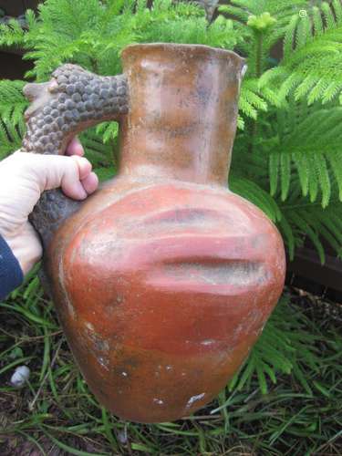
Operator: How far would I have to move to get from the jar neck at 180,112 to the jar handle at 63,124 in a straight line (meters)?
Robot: ~0.111 m
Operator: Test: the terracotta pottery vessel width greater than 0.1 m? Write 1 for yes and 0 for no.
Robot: 1
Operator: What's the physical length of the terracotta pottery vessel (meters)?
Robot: ~0.341 m
